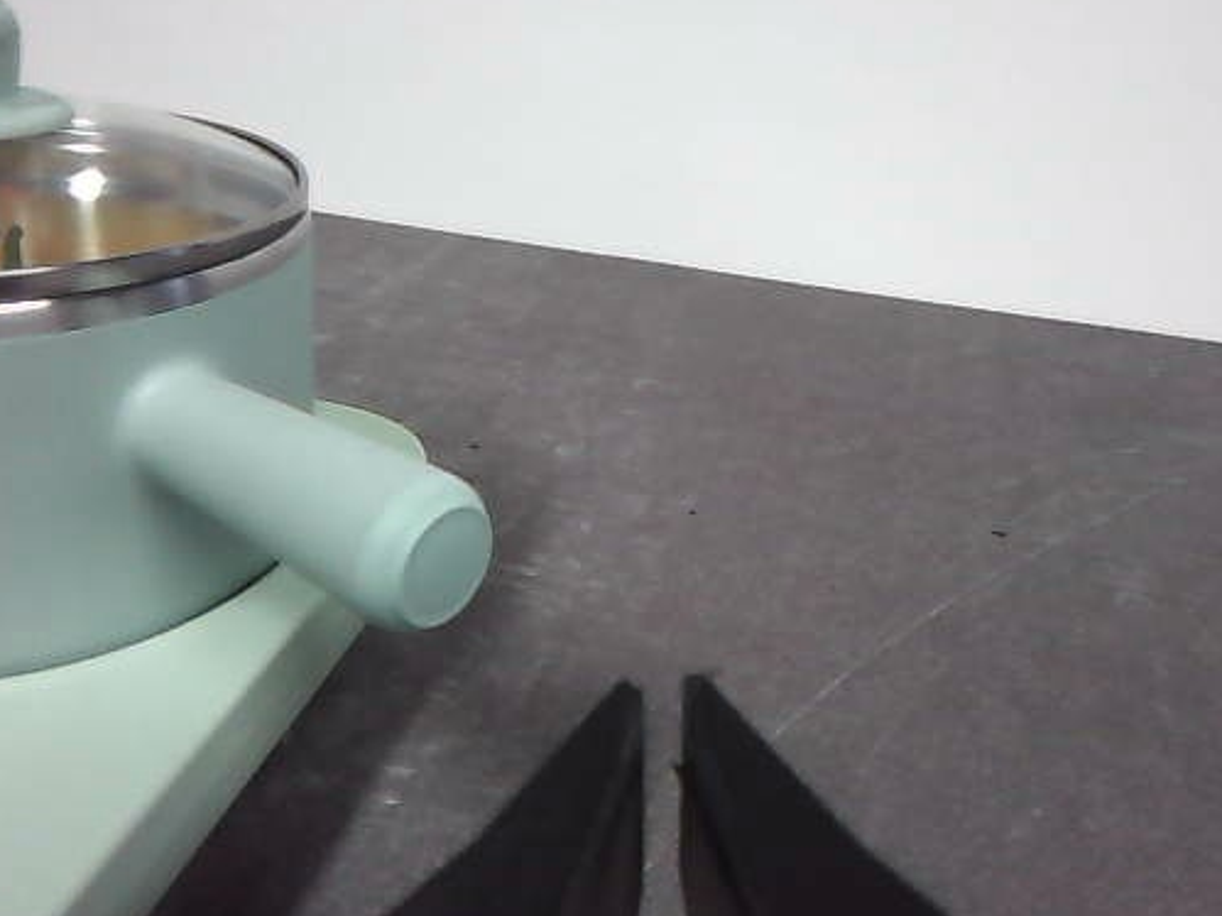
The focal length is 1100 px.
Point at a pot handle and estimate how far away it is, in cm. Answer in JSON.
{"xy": [358, 515], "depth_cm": 20.1}
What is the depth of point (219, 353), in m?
0.250
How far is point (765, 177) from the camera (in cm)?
71.2
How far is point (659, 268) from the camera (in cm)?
73.8
